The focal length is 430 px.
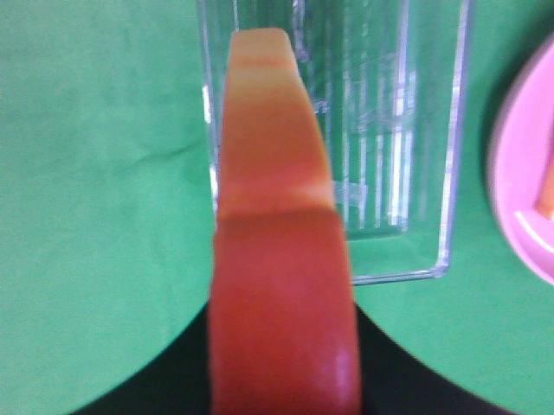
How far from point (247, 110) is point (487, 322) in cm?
31.1

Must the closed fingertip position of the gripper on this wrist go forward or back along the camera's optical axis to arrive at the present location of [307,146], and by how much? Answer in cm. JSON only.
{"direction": "back", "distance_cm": 4.5}

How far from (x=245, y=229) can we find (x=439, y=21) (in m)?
0.242

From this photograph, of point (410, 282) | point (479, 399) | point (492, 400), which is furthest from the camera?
point (492, 400)

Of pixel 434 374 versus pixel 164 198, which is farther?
pixel 164 198

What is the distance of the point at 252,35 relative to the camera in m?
0.140

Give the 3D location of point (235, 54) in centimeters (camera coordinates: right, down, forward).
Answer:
(-1.2, -3.8, 12.3)

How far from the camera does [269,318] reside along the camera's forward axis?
0.180 ft

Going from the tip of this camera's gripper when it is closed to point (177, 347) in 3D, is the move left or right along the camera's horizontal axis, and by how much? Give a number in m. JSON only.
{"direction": "left", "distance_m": 0.018}

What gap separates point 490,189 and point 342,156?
9.7 cm

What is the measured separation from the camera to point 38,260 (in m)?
0.280

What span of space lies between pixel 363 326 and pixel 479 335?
289mm

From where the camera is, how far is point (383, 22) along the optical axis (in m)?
0.252

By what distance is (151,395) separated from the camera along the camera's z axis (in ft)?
0.210

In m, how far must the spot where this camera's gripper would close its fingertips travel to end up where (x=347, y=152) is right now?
0.170

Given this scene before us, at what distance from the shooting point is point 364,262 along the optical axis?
301mm

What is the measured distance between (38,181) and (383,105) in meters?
0.219

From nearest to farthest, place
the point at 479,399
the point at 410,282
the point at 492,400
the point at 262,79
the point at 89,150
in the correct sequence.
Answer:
1. the point at 479,399
2. the point at 262,79
3. the point at 89,150
4. the point at 410,282
5. the point at 492,400

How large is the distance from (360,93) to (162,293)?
18.7 centimetres

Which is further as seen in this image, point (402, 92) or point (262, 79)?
point (402, 92)

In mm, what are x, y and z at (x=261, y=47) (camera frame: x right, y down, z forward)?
(-4, -42, 128)

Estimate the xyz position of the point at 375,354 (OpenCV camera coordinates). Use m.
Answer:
(0.018, 0.030, 0.077)

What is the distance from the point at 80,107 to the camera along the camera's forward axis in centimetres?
25.5

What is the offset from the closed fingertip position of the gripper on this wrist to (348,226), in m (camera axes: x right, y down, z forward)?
(0.050, -0.006, 0.170)

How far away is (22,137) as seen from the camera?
25.7 centimetres

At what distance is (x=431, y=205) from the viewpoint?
292 mm

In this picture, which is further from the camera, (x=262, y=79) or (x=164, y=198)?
(x=164, y=198)
